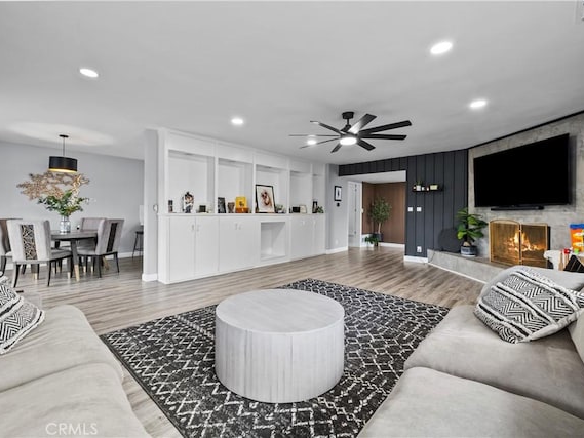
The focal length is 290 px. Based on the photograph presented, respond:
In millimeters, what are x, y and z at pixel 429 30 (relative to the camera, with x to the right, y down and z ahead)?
(963, -1324, 2086)

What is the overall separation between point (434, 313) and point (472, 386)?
2.26 m

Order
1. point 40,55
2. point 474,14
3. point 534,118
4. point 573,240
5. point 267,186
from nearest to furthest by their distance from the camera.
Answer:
point 474,14
point 40,55
point 573,240
point 534,118
point 267,186

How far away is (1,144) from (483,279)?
353 inches

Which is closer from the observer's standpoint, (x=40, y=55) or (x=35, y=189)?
(x=40, y=55)

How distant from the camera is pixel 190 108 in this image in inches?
143

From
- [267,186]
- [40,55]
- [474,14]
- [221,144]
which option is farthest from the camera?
[267,186]

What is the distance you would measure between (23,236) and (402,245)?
30.2 ft

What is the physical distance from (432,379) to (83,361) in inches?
60.6

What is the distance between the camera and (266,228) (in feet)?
22.7

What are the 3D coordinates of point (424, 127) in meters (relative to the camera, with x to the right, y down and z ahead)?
(2.00, -1.38, 4.51)

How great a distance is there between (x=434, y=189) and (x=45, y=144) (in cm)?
801

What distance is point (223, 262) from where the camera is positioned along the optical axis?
17.4 feet

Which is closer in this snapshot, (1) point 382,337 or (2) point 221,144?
(1) point 382,337

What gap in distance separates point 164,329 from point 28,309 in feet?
4.13

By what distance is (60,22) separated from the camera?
6.41 ft

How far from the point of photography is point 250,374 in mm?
1731

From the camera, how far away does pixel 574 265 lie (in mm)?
2589

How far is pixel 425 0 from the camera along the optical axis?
70.7 inches

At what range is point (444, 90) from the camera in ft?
10.3

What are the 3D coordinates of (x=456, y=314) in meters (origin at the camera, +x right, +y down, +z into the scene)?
(1.12, 0.65, 2.04)

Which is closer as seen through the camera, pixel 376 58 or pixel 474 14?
pixel 474 14

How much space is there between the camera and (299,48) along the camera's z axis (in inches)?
90.7
